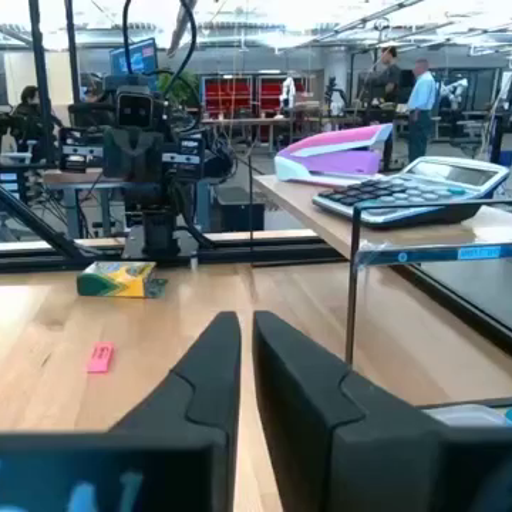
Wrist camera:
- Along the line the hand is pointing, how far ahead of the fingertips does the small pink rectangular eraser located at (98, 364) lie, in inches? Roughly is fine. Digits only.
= 12
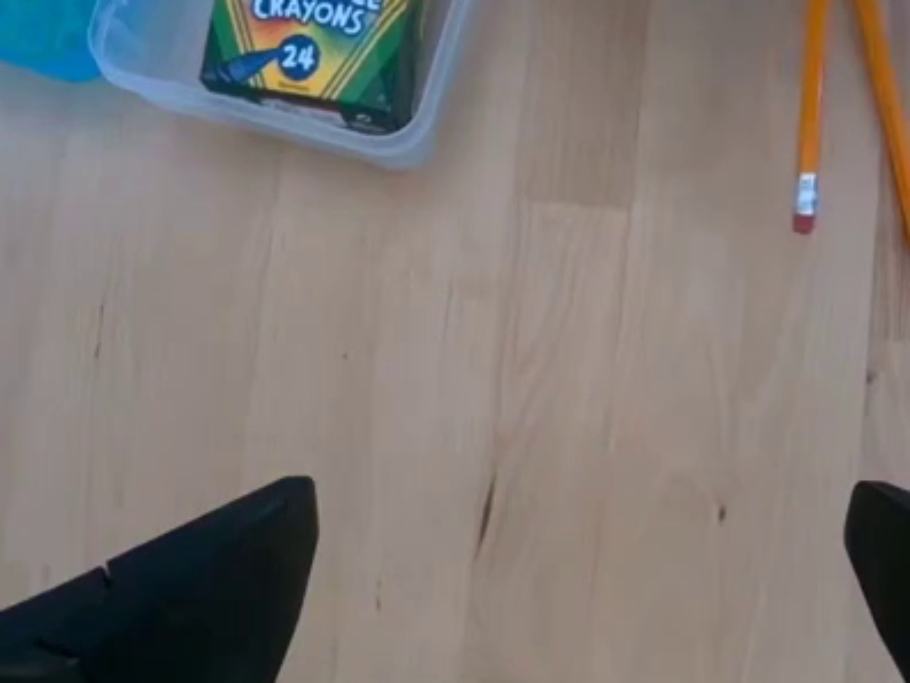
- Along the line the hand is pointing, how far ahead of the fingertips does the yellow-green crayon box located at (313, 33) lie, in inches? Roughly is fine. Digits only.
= 8
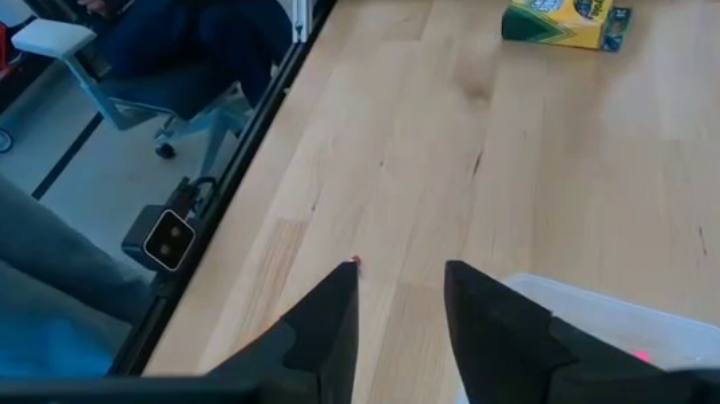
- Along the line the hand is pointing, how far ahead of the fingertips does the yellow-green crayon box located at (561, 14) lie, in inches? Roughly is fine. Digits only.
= 15
